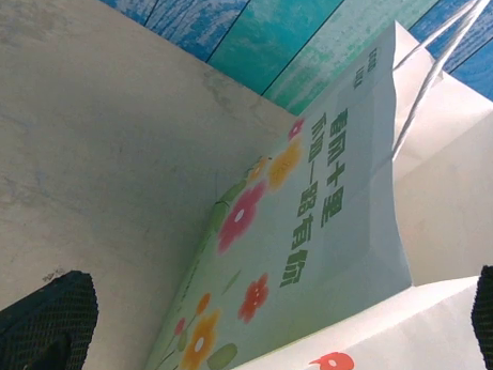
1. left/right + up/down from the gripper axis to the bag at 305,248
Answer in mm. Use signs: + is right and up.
(11, -70)
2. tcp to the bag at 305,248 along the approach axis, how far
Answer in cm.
9.7
